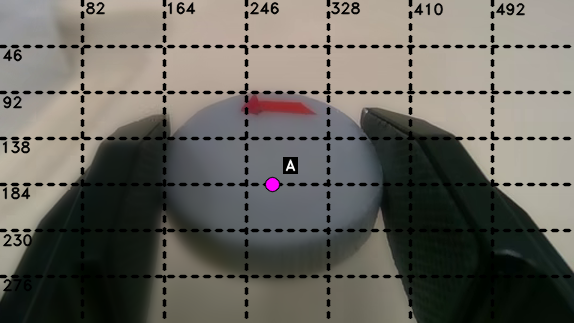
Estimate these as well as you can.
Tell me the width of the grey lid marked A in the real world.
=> 4.4 centimeters.
